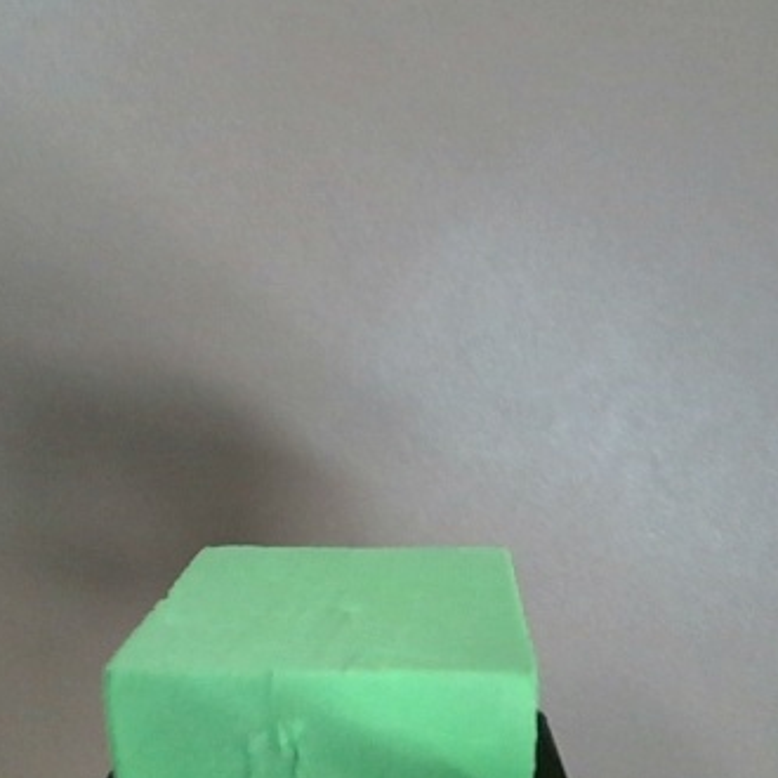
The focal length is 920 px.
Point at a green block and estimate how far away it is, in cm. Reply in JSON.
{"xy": [324, 708], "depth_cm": 11.7}
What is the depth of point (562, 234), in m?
0.297
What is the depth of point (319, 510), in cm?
30.0
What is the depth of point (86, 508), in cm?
29.6
